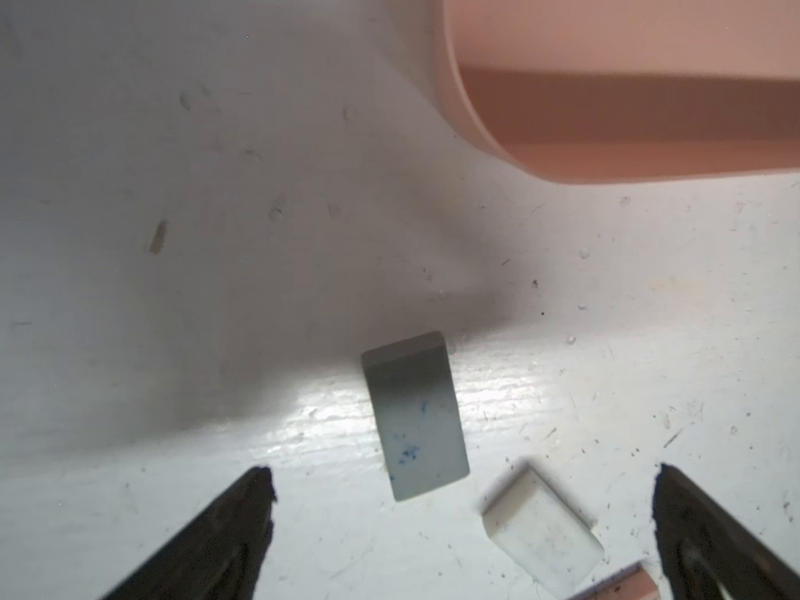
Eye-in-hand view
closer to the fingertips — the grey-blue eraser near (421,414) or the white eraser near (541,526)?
The grey-blue eraser
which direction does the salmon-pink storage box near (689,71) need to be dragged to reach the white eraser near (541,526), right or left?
Left
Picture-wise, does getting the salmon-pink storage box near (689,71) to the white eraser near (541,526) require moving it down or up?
Down
